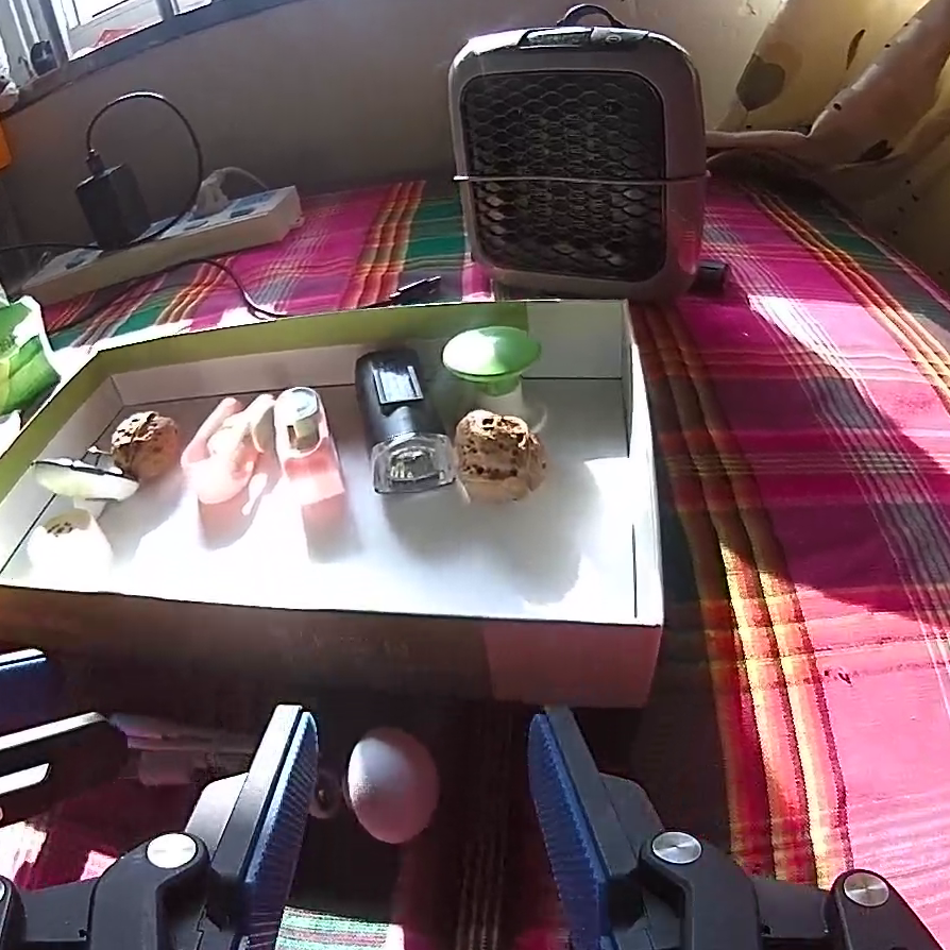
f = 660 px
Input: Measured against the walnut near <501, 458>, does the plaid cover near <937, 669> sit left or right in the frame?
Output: Right.
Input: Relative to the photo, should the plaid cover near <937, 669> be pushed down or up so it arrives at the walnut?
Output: Up.
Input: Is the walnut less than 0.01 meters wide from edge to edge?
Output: Nope.
